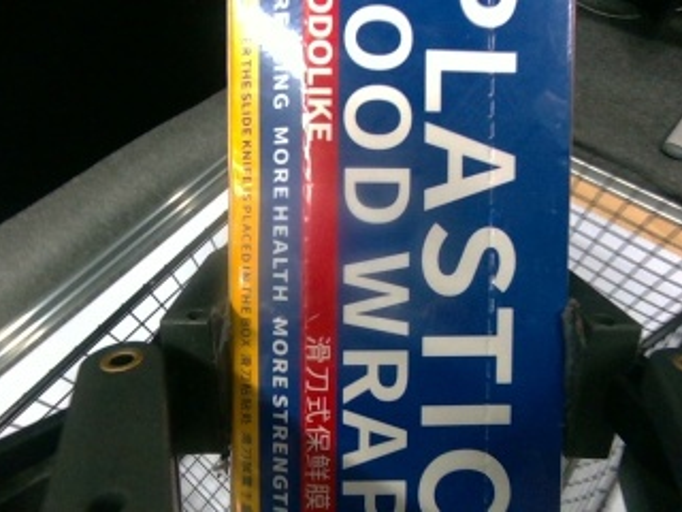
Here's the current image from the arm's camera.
Operator: I'd like the distance from the camera to the box seen at <433, 257>. Use mm.
Robot: 61
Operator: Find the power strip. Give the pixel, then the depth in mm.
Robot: not visible
Operator: What distance is the spot at <606, 412> from the camera at? Use mm.
Robot: 68
Operator: What's the range from the camera to the spot at <322, 220>? Use mm.
Robot: 61
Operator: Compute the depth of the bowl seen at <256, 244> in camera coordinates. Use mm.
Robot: can't see any bowl
